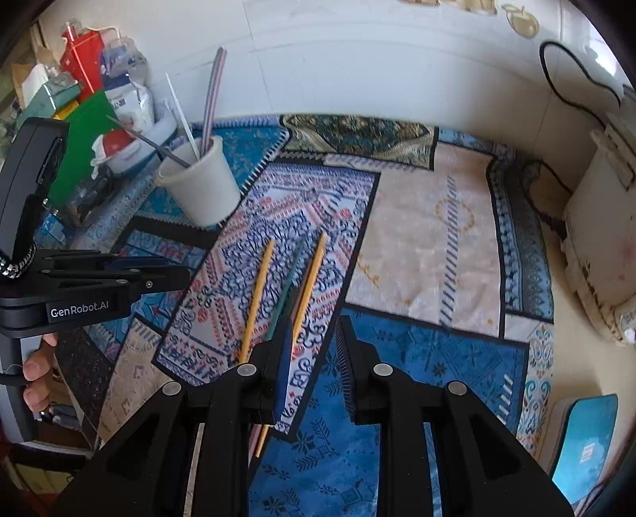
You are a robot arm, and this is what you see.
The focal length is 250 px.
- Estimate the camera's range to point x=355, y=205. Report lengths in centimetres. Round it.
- 29 cm.
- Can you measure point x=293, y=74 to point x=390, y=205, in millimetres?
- My estimate is 255 mm.
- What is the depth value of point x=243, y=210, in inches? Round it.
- Close to 12 in.
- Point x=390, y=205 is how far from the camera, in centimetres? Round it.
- 28 cm, roughly.
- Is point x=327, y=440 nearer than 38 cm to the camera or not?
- Yes
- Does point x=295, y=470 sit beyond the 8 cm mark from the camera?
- Yes
